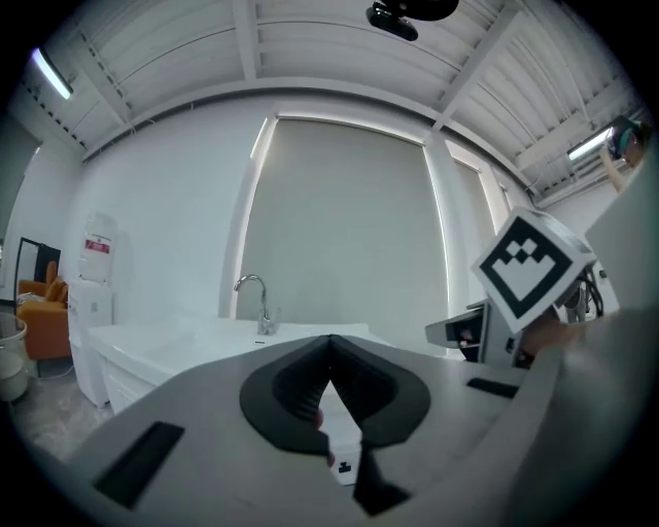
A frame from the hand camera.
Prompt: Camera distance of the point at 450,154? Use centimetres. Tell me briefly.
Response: 113.2cm from the camera.

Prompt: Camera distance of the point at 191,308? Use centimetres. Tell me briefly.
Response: 64.7cm from the camera.

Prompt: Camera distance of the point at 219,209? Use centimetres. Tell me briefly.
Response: 75.8cm from the camera.

